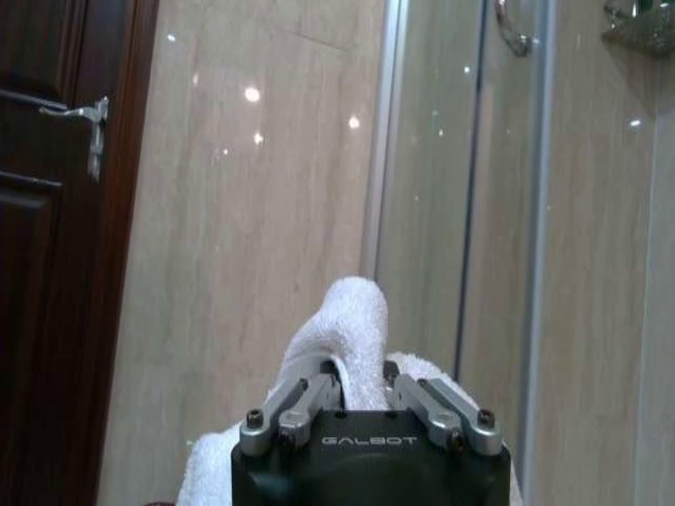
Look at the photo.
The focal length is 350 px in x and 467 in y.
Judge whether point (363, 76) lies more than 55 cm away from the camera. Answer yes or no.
Yes
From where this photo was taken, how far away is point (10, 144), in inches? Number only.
31.5
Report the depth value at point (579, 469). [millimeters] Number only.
933
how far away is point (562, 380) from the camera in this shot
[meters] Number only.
0.939
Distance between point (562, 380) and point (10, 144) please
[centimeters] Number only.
144.4
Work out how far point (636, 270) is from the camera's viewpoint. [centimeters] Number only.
101.6
